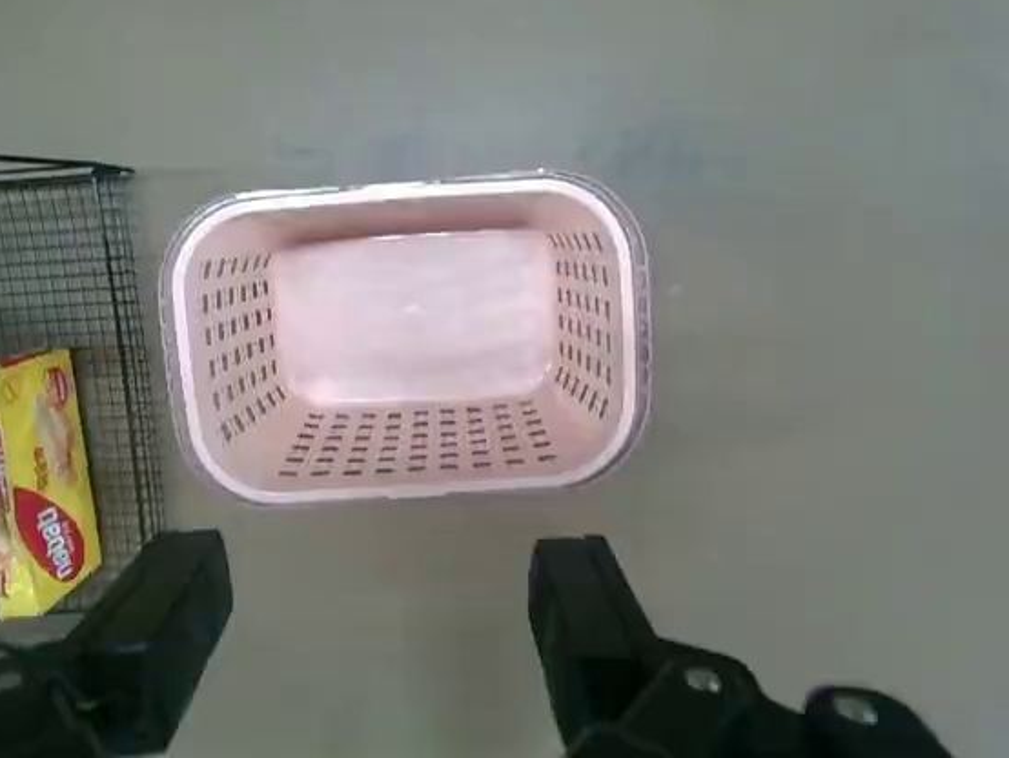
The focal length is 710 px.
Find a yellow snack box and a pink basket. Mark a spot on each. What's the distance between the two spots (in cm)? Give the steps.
Yellow snack box: at (31, 474), depth ≈ 55.5 cm
Pink basket: at (407, 341), depth ≈ 60.3 cm
Offset across the image ≈ 31.4 cm
Depth offset = 60.3 − 55.5 = 4.8 cm
Distance = √(offset across the image² + depth offset²) = √(31.4² + 4.8²) = 31.8 cm
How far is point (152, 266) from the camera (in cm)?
60.3
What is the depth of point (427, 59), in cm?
57.7
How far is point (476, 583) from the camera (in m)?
0.636
